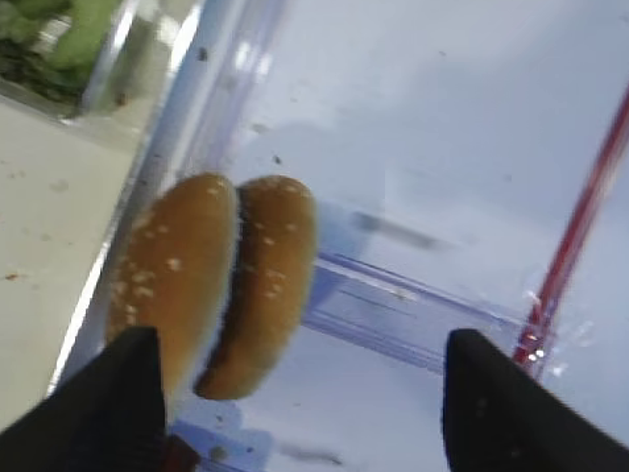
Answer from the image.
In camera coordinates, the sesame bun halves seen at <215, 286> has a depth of 7.6 inches.
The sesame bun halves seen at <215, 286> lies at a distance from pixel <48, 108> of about 5.7 inches.
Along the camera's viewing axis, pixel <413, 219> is 11.5 inches out.
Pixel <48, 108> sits 11.1 inches from the camera.
